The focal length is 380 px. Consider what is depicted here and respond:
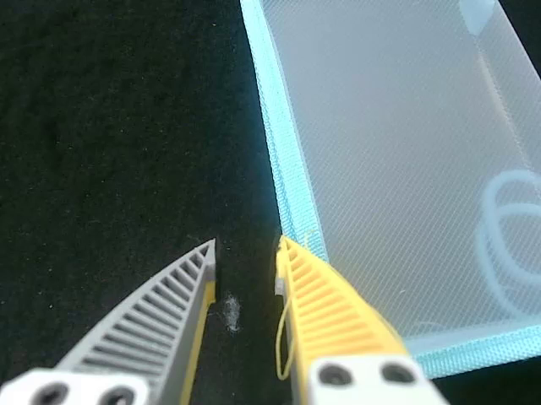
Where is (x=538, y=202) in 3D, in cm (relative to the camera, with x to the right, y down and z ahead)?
(13.3, 0.3, 18.5)

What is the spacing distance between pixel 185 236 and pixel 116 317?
8.5 cm

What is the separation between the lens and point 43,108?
0.196 m

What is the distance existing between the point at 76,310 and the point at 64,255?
0.025m

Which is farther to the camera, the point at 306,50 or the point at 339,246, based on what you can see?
the point at 306,50

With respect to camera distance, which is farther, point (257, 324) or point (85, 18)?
point (85, 18)

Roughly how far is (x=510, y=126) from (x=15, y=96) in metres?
0.254

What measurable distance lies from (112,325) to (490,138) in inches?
7.55

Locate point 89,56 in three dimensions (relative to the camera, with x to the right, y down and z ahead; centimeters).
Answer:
(-9.2, -7.5, 20.6)

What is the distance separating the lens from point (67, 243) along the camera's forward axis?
17.5cm

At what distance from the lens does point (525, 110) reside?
200mm

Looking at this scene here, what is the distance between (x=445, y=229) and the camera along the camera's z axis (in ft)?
0.552

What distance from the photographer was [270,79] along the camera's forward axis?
179 mm

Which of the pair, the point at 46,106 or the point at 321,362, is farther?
the point at 46,106

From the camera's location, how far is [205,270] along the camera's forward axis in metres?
0.117

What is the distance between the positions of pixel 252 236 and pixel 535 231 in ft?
0.432

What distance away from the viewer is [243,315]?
6.58 inches

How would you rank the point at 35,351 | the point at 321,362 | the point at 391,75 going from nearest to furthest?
1. the point at 321,362
2. the point at 35,351
3. the point at 391,75

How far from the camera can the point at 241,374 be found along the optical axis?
160 mm

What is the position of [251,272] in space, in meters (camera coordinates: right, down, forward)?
(-0.004, 0.034, 0.173)

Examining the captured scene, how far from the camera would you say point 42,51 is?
20.7 cm

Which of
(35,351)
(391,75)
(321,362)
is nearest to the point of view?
(321,362)
